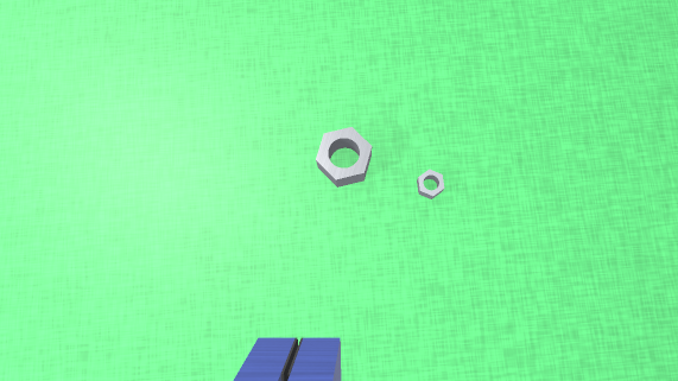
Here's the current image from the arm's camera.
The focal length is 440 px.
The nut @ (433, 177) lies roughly 19.2 centimeters from the fingertips.
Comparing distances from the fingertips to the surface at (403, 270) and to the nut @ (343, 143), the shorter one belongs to the surface at (403, 270).
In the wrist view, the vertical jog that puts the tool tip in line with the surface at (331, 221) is 0.7 centimeters up.
